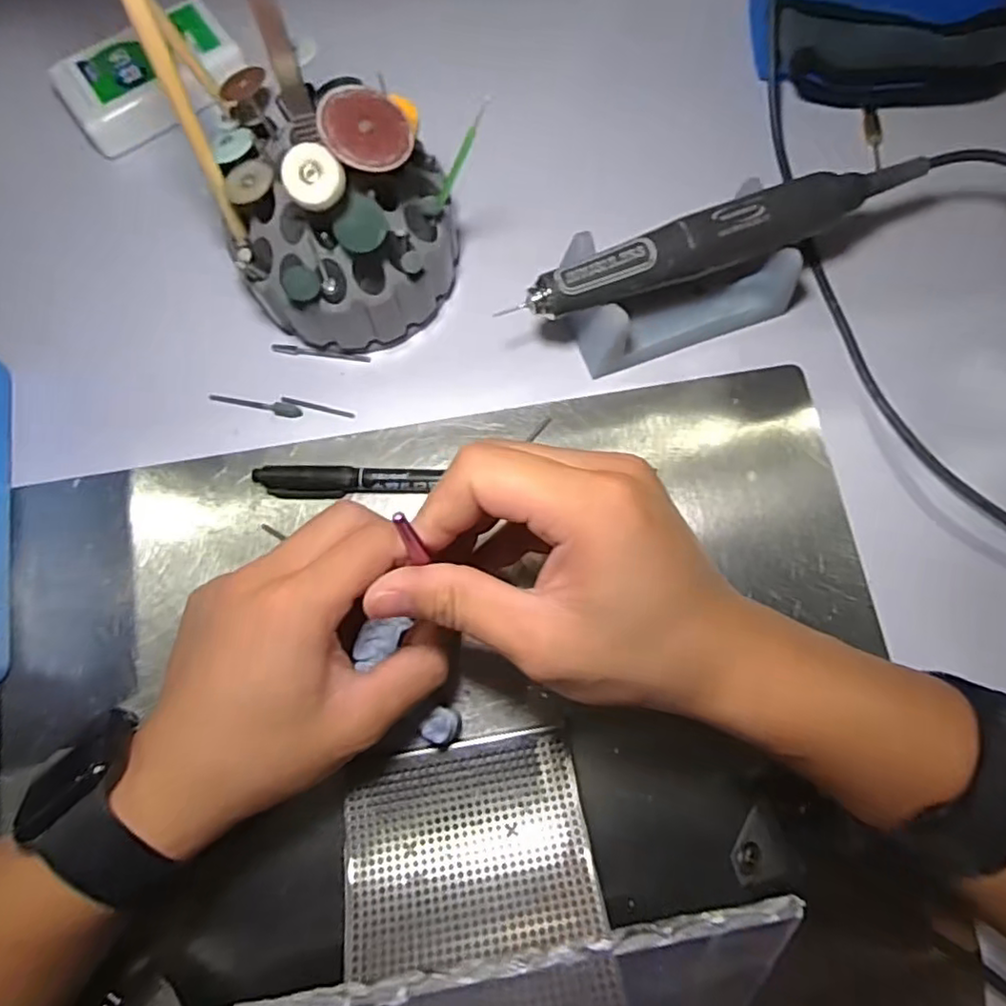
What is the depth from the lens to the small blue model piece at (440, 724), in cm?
27.3
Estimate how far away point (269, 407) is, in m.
0.310
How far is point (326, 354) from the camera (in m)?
0.321
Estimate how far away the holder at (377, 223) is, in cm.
28.3
